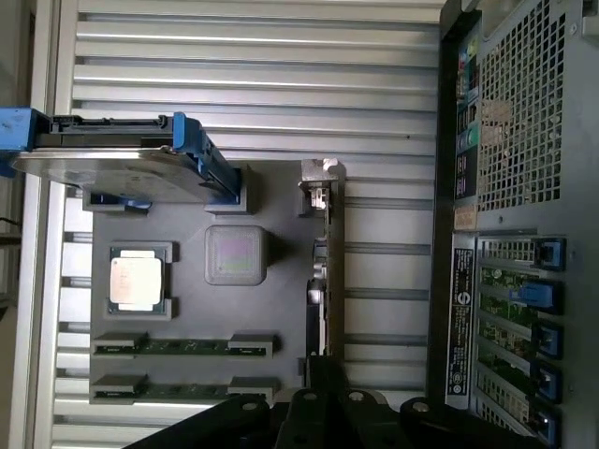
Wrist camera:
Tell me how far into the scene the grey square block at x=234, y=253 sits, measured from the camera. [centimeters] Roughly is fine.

17cm

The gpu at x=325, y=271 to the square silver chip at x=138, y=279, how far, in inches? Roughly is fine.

6in

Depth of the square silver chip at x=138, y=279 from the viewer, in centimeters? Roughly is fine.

30cm

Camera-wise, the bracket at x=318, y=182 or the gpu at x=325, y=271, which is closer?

the bracket

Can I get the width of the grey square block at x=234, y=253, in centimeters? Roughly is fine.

3cm

